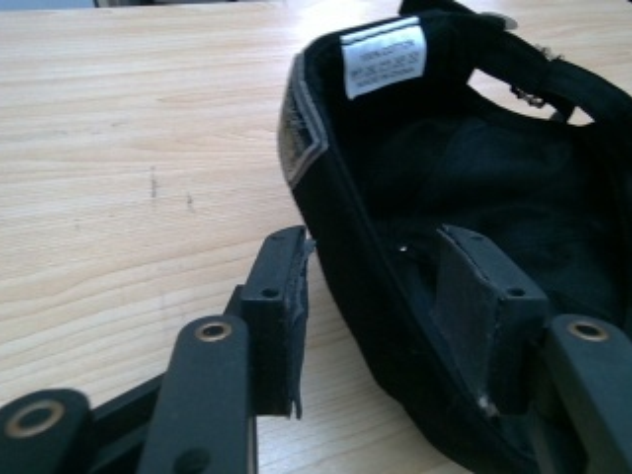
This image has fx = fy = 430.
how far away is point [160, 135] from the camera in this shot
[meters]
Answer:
about 0.308 m
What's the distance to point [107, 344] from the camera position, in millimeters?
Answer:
about 202 mm
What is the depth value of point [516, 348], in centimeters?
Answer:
about 7.3 cm
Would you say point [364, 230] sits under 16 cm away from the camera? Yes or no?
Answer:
yes
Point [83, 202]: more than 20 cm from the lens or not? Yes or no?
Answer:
yes
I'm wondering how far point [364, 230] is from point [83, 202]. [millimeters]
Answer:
about 219 mm
